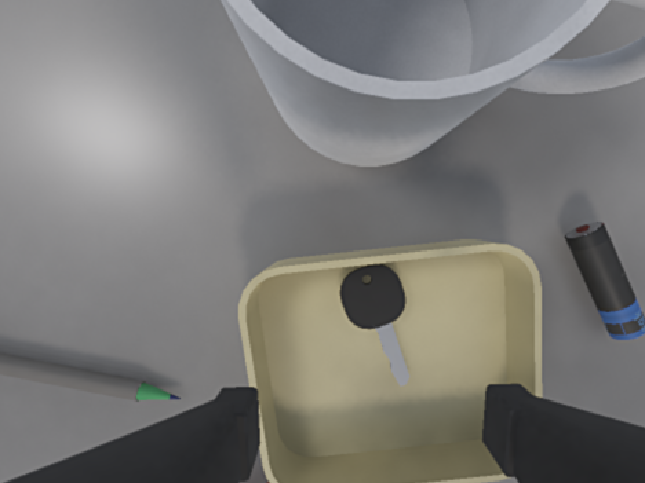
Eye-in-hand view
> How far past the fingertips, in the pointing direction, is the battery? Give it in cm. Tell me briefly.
5.3 cm in the pointing direction.
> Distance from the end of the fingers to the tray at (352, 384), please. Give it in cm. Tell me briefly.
About 6.7 cm straight-line.
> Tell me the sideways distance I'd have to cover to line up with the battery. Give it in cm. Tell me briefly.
Roughly 10.0 cm to the right for the battery.
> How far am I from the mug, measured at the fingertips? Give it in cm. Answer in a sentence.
I'd put it at 13.9 cm.
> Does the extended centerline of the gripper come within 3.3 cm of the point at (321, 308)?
yes
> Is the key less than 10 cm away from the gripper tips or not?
yes
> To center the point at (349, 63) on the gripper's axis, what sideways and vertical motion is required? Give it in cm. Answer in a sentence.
Adjust 0.4 cm to the left and 11.1 cm up.
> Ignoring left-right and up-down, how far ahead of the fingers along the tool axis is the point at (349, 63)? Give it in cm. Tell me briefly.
Still 6.2 cm.
